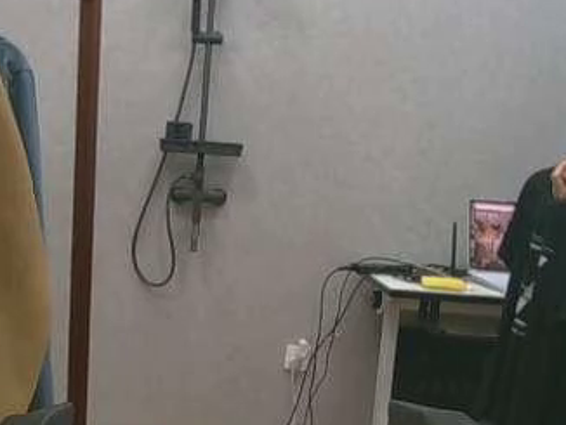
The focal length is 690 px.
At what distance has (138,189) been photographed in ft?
7.80

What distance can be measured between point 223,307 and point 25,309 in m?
1.60

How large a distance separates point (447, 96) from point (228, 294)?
1.02 meters

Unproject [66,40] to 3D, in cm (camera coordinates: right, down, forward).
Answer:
(-74.2, -59.1, 231.6)

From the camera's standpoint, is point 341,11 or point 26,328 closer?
point 26,328

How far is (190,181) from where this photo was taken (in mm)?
2358

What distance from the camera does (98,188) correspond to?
7.713ft

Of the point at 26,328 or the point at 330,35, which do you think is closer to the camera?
the point at 26,328

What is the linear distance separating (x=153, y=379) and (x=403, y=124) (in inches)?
49.68

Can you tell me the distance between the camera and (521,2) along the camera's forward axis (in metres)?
2.46

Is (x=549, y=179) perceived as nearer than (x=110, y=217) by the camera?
Yes

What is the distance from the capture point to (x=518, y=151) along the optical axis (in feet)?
8.16

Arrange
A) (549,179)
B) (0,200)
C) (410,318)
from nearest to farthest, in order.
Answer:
(0,200)
(549,179)
(410,318)

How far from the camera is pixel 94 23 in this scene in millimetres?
1505

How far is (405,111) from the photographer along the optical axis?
2446 millimetres

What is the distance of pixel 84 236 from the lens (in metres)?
1.54

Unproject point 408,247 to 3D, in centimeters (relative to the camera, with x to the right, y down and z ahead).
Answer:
(43.5, 12.5, 247.4)

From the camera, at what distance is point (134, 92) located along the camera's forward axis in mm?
2360

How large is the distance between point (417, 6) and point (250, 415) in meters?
1.54

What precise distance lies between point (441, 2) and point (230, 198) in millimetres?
972

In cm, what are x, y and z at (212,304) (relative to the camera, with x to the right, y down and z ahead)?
(-25.3, 33.0, 242.4)

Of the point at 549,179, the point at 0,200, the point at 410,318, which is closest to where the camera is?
the point at 0,200

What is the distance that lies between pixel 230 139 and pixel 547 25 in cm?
113.7
